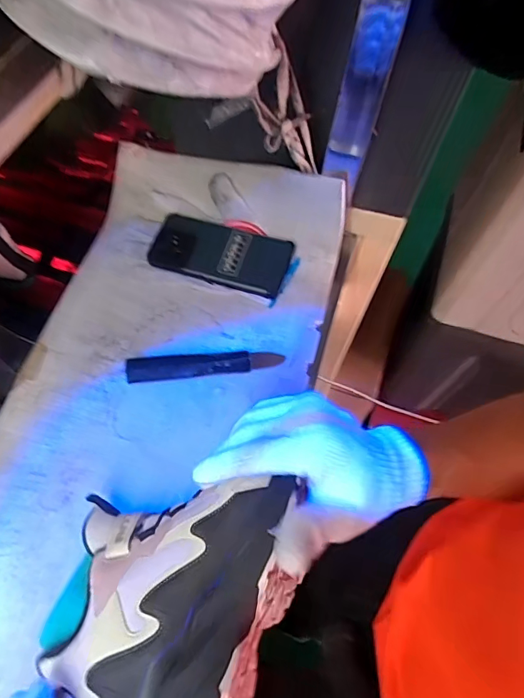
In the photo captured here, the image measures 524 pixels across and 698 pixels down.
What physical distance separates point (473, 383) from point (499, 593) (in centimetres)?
69.8

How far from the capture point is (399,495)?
0.36 metres

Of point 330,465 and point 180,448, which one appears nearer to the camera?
point 330,465

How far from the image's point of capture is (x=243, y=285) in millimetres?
547

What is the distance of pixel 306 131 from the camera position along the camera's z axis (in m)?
0.48

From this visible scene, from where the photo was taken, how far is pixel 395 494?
0.36 meters

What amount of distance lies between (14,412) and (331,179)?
414 mm

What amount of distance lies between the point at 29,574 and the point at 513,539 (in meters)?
0.38

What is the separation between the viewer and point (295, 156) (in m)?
0.51

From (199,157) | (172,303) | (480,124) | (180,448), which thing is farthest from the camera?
(480,124)

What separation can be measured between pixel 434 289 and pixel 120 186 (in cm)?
79.5

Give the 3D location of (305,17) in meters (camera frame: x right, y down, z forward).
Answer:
(0.038, -0.325, 0.483)

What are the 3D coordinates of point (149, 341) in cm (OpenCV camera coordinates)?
(-12.8, -0.8, 51.4)

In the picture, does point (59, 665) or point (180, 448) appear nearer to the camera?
point (59, 665)

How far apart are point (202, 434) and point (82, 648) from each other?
0.681 feet

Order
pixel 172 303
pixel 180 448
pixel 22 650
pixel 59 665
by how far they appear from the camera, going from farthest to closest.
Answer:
pixel 172 303, pixel 180 448, pixel 22 650, pixel 59 665

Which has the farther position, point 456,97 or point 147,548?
point 456,97

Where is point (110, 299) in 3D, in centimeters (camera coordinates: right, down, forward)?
(-17.9, -5.6, 52.9)

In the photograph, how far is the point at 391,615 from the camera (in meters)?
0.47

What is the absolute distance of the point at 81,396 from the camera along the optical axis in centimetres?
46.7

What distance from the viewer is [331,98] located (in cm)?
60.2

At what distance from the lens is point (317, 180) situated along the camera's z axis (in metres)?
0.53

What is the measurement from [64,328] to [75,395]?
0.09 m
